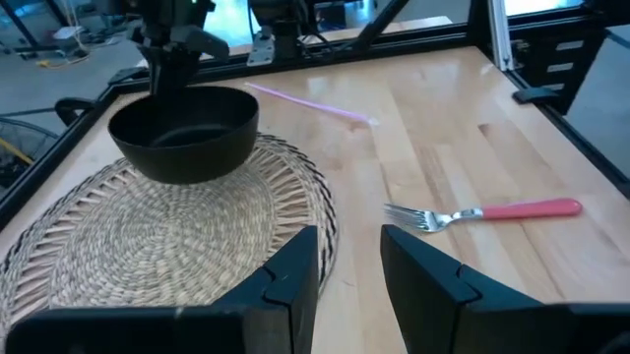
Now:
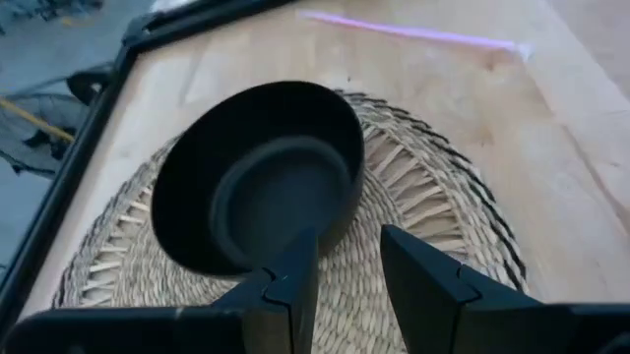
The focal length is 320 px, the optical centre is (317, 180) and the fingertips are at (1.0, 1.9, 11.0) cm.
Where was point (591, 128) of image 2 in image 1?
[393, 166]
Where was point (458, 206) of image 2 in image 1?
[310, 200]
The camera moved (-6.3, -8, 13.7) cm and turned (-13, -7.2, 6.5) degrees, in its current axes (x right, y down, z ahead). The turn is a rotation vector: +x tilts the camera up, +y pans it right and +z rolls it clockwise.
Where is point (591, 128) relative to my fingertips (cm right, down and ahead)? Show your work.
Same point in image 1: (393, 166)
Lens distortion: small
With the camera's turn undone = (393, 166) rotated by (13, 7.2, -6.5) degrees = (435, 77)
Parallax in x = 435 - 591 = -156 px
Pixels from centre = 435 - 317 = 118 px
Depth = (focal length * move right - pixels from centre * move ahead) / parallax = (320 * (-6.3) - 118 * 13.7) / (-156) = (-2016 - 1616.6) / (-156) = -3632.6 / (-156) = 23.3 cm
Right of the camera ~ 20.2 cm
Down from the camera ~ -3.9 cm
Offset = (right, down, depth) - fingertips = (20.2, -3.9, 23.3) - (1.0, 1.9, 11.0) = (19.2, -5.8, 12.3) cm
Between the fingers? no
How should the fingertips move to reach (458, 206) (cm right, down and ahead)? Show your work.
Same point in image 1: (310, 200)
Lens distortion: small
With the camera's turn undone = (310, 200) rotated by (13, 7.2, -6.5) degrees = (349, 125)
Parallax in x = 349 - 458 = -109 px
Pixels from centre = 349 - 317 = 32 px
Depth = (focal length * move right - pixels from centre * move ahead) / parallax = (320 * (-6.3) - 32 * 13.7) / (-109) = (-2016 - 438.4) / (-109) = -2454.4 / (-109) = 22.5 cm
Right of the camera = (x - centre x) * depth / focal length = (458 - 317) * 22.5 / 320 = 9.9 cm
Down from the camera = (y - centre y) * depth / focal length = (206 - 180) * 22.5 / 320 = 1.8 cm
Offset = (right, down, depth) - fingertips = (9.9, 1.8, 22.5) - (1.0, 1.9, 11.0) = (8.9, -0.1, 11.5) cm
Between the fingers? no
